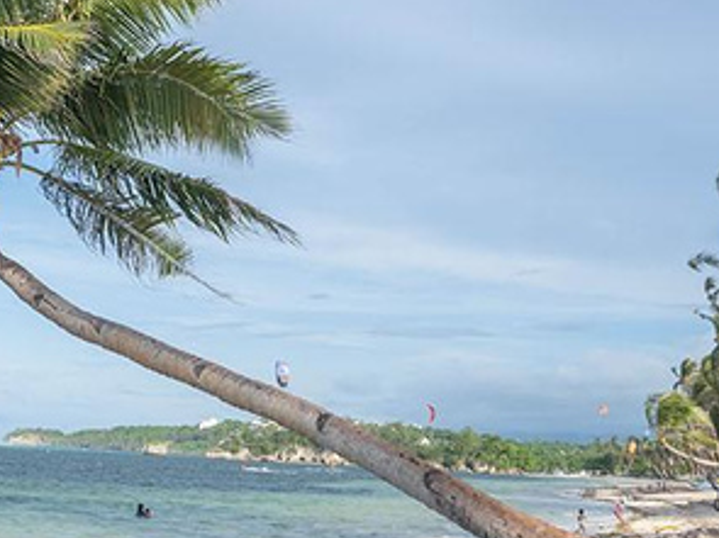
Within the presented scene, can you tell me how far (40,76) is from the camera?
30.8 feet

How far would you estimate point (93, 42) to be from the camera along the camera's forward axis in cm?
1011

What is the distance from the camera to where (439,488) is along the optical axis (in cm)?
714

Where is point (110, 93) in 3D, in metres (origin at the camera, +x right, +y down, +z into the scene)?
(-2.11, -1.50, 10.12)

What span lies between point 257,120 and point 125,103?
45.1 inches

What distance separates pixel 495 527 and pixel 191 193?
4.36 m

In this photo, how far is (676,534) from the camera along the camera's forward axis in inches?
1209

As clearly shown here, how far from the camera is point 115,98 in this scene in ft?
33.2

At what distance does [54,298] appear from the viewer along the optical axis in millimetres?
9703

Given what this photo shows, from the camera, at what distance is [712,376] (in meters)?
64.8

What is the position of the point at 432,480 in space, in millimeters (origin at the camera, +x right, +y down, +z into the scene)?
(452, 1295, 7190)

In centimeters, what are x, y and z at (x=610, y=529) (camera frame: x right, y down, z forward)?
(737, 762, 3420)

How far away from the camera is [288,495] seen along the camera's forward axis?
203 ft

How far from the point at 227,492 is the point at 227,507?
1638 cm

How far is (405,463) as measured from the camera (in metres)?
7.37
